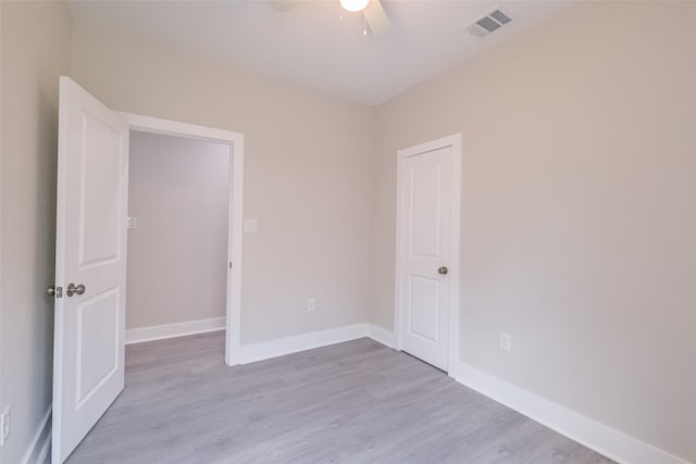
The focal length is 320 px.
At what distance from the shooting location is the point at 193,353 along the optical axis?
3.15m

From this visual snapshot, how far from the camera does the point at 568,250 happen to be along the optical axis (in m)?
2.04

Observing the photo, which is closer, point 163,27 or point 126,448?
point 126,448

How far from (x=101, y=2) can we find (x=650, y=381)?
3965 millimetres

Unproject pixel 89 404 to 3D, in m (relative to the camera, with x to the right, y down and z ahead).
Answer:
(-1.54, 1.03, 1.90)

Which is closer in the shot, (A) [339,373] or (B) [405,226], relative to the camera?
(A) [339,373]

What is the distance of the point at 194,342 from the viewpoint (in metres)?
3.45

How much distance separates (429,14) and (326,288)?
8.48 ft

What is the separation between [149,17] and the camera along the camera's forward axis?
2236mm

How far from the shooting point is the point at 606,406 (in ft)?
6.06

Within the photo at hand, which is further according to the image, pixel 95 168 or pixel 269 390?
pixel 269 390

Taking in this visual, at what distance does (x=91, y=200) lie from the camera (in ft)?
6.27

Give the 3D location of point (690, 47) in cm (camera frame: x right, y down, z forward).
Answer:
(170, -92, 158)

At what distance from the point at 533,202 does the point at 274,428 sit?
2282 mm

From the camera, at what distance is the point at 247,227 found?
2955 mm

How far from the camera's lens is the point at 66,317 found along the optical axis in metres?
1.67

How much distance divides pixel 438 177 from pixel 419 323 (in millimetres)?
1413

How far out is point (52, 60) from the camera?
1.88m

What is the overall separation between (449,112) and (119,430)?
11.0 feet

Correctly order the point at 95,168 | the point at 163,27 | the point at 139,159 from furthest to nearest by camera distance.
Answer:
1. the point at 139,159
2. the point at 163,27
3. the point at 95,168

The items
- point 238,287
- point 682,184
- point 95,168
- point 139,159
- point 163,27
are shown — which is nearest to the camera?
point 682,184

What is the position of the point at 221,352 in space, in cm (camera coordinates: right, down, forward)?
(-126, 120, 319)

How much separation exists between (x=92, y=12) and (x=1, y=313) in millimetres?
2041
